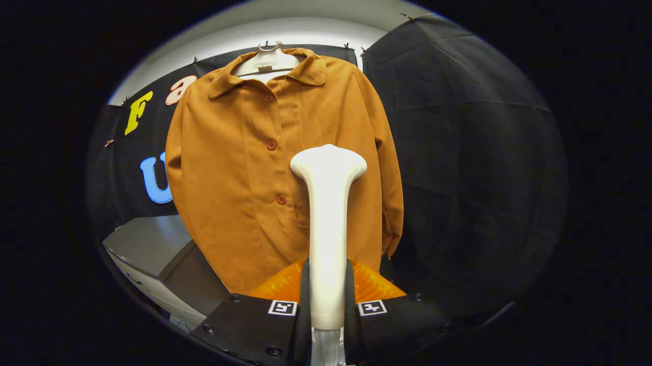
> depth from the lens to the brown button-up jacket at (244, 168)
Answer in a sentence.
The distance from the camera to the brown button-up jacket at (244, 168) is 249 millimeters.
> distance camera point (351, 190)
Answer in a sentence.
The estimated depth of point (351, 190) from the camera is 294 millimeters.
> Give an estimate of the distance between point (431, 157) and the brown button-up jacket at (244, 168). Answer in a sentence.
The actual distance between point (431, 157) and the brown button-up jacket at (244, 168) is close to 633 millimeters.
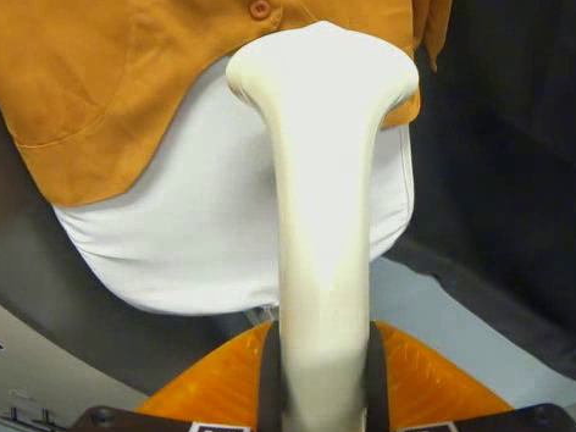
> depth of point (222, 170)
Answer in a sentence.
The distance from the camera to point (222, 170) is 319 millimeters.
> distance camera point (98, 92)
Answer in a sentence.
The estimated depth of point (98, 92) from the camera is 259 millimeters.
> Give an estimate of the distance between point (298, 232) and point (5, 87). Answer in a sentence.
The actual distance between point (298, 232) and point (5, 87) is close to 272 millimeters.
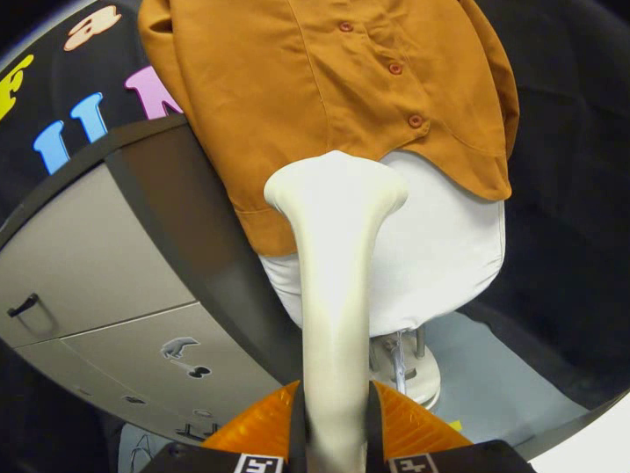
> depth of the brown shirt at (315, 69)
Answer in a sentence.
The distance from the camera to the brown shirt at (315, 69) is 266 millimeters.
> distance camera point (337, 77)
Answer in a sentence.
The estimated depth of point (337, 77) from the camera is 269 millimeters.
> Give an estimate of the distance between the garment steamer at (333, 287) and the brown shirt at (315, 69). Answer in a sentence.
The actual distance between the garment steamer at (333, 287) and the brown shirt at (315, 69) is close to 275 millimeters.
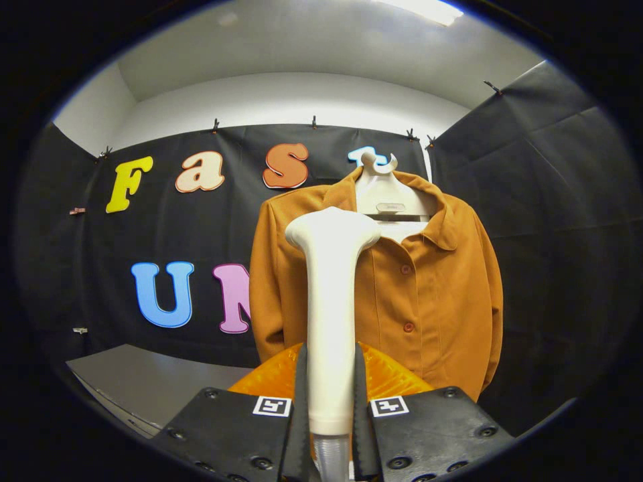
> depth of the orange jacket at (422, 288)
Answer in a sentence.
The distance from the camera to the orange jacket at (422, 288) is 299 millimeters.
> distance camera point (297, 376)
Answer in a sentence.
The estimated depth of point (297, 376) from the camera is 86 millimeters.
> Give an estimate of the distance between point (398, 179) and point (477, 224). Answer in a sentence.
The actual distance between point (398, 179) and point (477, 224) is close to 186 millimeters.
